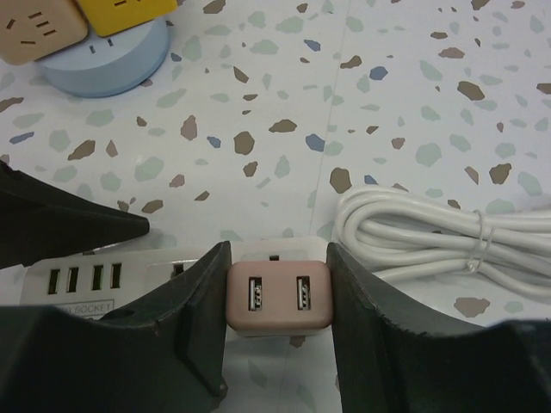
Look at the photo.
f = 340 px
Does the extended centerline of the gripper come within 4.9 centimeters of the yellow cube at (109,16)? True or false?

False.

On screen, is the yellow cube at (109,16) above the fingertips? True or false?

True.

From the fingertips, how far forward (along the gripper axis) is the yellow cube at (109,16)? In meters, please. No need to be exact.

0.15 meters.

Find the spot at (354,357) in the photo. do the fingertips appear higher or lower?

Higher.

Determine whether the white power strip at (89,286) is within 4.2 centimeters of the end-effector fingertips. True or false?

False.

